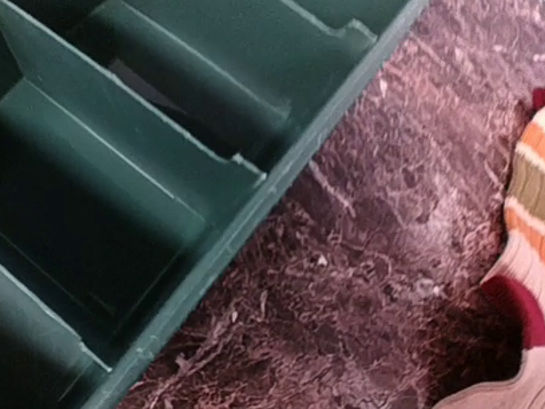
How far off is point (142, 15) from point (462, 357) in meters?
0.223

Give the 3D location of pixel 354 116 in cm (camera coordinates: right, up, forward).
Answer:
(4.0, 4.2, 21.7)

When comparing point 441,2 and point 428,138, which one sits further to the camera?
point 441,2

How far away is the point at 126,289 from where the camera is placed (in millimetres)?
168

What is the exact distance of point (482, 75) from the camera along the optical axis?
250 mm

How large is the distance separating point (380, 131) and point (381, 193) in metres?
0.031

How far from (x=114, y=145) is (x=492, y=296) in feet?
0.619

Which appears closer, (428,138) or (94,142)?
(94,142)

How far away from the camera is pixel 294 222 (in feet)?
0.645

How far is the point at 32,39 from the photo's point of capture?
13.1 cm

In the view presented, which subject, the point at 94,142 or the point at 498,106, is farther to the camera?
the point at 498,106

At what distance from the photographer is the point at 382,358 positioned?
193 millimetres

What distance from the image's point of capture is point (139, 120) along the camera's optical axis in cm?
13.5

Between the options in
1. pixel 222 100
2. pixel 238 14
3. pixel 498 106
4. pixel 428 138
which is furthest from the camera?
pixel 498 106

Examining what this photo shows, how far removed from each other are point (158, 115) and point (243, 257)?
0.268 ft

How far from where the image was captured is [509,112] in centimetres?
24.9

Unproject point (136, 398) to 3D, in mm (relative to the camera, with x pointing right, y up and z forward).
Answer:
(-52, -76, 162)

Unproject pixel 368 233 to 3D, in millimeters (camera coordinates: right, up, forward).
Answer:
(43, -13, 204)

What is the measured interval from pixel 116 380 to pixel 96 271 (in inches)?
3.52

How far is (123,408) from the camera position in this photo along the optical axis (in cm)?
16.0

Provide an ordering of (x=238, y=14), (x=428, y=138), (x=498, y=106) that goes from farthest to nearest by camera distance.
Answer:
1. (x=498, y=106)
2. (x=428, y=138)
3. (x=238, y=14)

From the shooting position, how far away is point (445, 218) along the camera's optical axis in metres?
0.218

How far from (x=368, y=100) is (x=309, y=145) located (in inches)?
4.98
